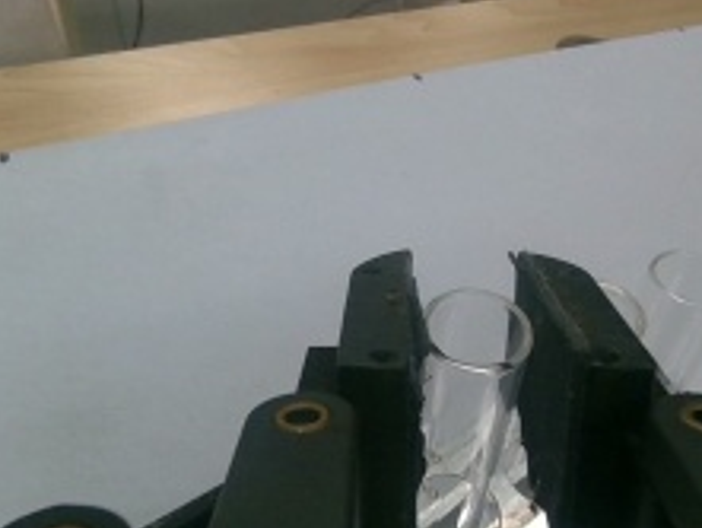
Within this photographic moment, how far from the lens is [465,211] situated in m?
0.294

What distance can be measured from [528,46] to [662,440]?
41.8cm

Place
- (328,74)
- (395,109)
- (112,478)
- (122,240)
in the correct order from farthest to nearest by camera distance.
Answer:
(328,74), (395,109), (122,240), (112,478)

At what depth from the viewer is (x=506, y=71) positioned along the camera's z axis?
380mm

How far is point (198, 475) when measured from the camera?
0.200m

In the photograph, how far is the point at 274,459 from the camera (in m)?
0.067

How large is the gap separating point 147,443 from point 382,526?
13.8 cm

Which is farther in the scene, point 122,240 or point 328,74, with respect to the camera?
point 328,74

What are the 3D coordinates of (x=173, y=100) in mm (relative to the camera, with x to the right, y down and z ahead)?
(-91, -84, 367)

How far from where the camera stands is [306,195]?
0.963ft

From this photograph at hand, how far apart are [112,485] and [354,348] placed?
141 millimetres

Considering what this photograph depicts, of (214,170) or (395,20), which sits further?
(395,20)

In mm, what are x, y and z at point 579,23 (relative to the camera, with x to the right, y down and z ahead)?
(158, -165, 474)

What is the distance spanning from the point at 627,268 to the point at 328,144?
14.2 cm

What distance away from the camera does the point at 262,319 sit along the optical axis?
243mm

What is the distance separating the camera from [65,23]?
1500 millimetres

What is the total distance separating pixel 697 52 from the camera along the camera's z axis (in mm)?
418
